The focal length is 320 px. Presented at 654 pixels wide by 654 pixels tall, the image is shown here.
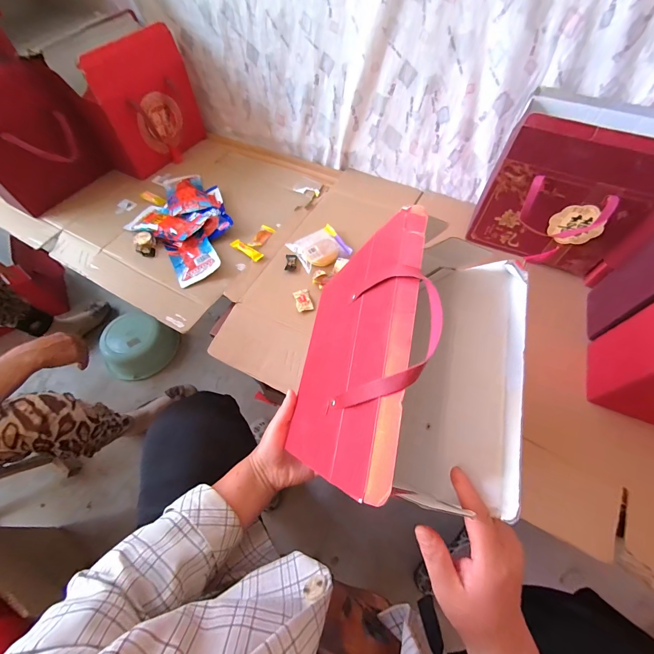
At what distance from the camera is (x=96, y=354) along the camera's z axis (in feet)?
3.642

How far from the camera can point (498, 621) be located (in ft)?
0.866

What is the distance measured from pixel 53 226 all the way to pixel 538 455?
1.204 metres

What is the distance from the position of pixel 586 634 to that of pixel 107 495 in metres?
1.102

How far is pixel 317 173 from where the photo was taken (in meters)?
0.878

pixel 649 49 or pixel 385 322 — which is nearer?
pixel 385 322

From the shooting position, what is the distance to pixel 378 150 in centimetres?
80.6

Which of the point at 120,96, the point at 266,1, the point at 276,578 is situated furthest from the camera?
the point at 120,96

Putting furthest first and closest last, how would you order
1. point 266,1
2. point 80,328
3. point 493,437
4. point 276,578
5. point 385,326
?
point 80,328 > point 266,1 > point 276,578 > point 493,437 > point 385,326

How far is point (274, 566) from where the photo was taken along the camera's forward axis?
365mm

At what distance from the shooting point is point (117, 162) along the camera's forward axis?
2.796ft

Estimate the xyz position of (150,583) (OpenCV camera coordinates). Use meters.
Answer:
(-0.185, 0.268, 0.331)

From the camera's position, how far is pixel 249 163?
906 millimetres

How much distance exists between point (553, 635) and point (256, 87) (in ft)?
4.125

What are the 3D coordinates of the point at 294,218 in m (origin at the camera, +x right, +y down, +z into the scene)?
(-0.081, -0.266, 0.776)

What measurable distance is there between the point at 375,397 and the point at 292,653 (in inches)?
7.81

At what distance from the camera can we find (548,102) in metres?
0.564

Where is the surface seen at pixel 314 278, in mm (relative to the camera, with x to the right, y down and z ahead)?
(-26, -100, 658)

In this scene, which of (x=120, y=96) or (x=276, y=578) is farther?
(x=120, y=96)

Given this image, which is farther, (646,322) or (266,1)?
(266,1)

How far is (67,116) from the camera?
75.6 cm

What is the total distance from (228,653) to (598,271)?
84.1 centimetres

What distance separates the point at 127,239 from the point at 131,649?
76.5 cm
